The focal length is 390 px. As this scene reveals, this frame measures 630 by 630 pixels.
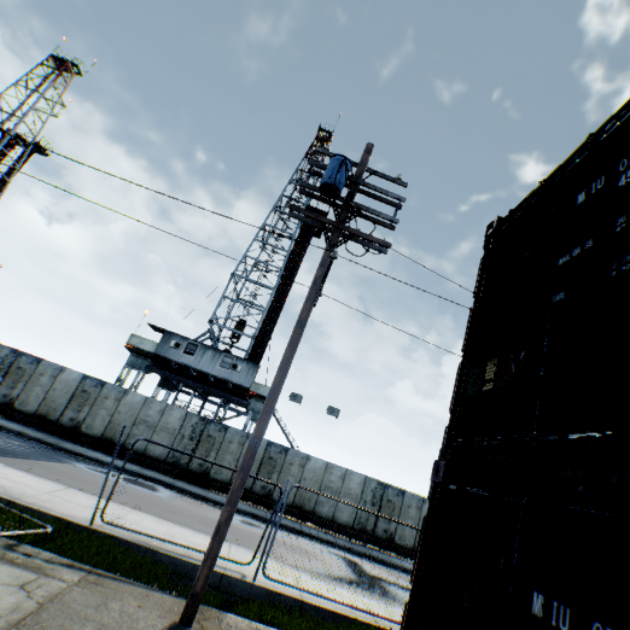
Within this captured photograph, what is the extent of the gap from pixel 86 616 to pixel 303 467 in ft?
59.0

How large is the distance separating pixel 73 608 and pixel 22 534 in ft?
8.49

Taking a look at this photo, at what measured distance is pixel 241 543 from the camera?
1266 cm

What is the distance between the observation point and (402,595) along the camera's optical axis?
13.3 metres

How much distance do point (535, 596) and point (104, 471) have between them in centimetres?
1876

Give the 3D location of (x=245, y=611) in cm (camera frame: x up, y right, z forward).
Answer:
(-534, -124, 695)

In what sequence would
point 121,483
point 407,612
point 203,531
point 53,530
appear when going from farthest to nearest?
point 121,483, point 203,531, point 53,530, point 407,612

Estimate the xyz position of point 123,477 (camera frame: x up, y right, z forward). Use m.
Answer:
(-7.10, -8.30, 17.11)

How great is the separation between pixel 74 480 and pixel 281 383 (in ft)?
34.8

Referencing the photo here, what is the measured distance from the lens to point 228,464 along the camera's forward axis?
21734mm

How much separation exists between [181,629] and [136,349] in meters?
23.5

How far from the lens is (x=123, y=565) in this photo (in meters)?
7.28

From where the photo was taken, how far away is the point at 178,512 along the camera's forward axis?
14.0 metres

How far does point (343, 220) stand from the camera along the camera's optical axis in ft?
27.5

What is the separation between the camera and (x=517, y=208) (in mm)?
4394

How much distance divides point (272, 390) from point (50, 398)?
2030cm

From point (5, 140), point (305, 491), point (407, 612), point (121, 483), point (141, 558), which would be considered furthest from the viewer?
point (5, 140)

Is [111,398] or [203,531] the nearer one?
[203,531]

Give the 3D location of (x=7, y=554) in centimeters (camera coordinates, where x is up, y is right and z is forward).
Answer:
(-363, -464, 600)

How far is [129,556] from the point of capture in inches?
294

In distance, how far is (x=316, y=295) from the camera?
7.76 metres

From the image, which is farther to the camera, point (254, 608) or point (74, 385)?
point (74, 385)
